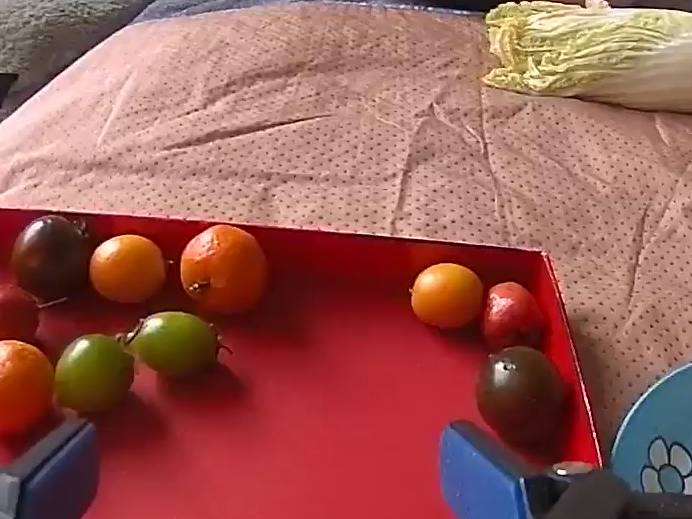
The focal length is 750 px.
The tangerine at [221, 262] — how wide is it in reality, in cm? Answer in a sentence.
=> Side to side, the width of the tangerine at [221, 262] is about 4.0 cm.
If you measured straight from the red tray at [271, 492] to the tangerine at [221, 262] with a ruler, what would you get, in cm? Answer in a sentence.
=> The distance separating the red tray at [271, 492] and the tangerine at [221, 262] is roughly 10.7 cm.
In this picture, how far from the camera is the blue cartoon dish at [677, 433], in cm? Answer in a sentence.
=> The blue cartoon dish at [677, 433] is at a depth of 28.1 cm.
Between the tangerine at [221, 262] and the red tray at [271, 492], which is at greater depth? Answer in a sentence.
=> Of the tangerine at [221, 262] and the red tray at [271, 492], the camera is farther from the tangerine.
